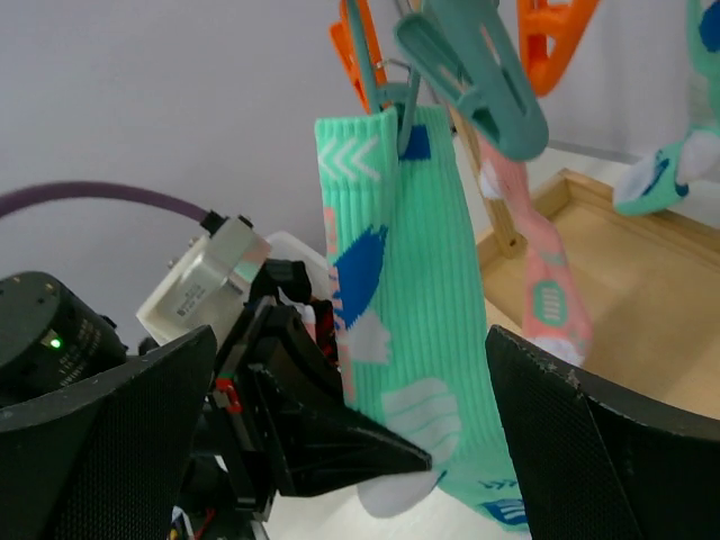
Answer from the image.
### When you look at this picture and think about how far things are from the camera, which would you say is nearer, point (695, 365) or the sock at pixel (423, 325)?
sock at pixel (423, 325)

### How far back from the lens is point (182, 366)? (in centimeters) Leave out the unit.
12.1

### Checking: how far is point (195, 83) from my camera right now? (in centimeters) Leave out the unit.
67.4

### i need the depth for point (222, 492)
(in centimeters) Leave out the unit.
58.0

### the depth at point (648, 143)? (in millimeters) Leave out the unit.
629

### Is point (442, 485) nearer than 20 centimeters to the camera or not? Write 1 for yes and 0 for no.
0

